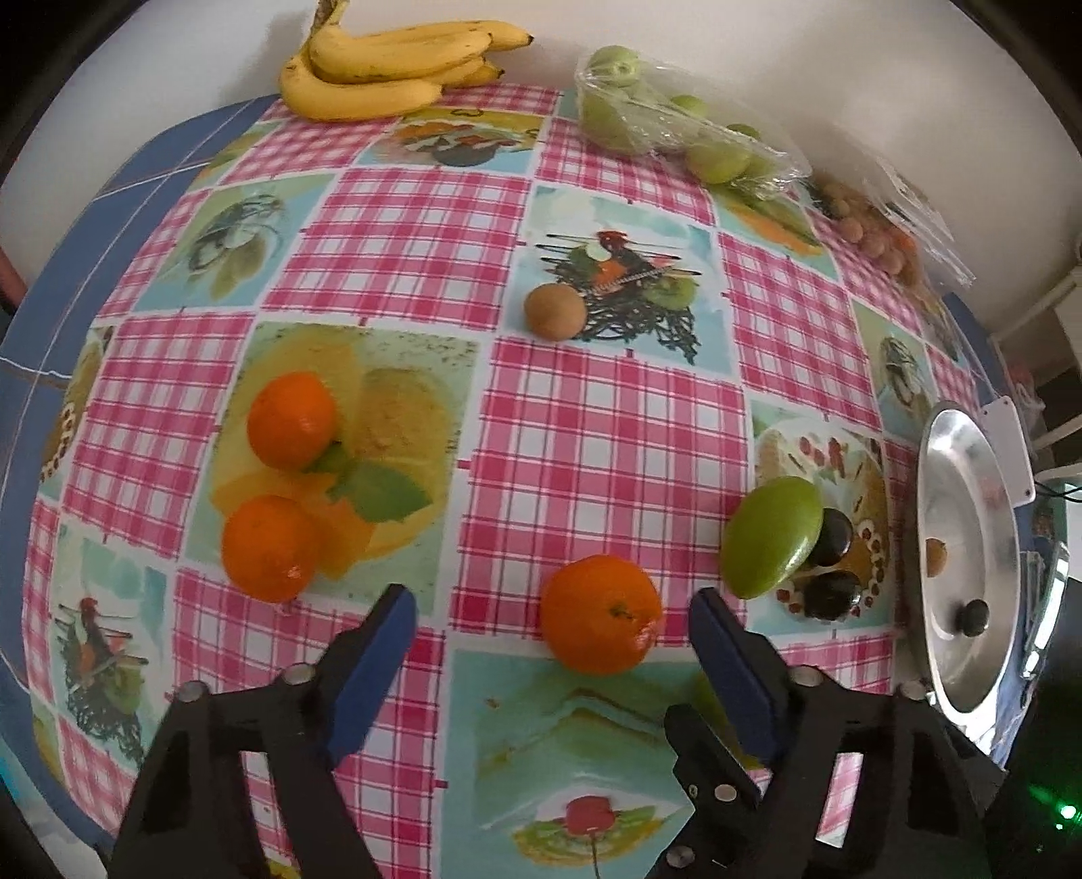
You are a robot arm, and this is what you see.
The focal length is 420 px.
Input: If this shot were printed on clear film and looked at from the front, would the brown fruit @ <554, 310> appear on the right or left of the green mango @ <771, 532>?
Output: left
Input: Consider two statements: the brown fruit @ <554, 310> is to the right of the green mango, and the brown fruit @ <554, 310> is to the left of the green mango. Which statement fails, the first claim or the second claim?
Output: the first claim
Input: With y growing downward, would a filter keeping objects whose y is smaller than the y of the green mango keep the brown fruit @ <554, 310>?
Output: yes
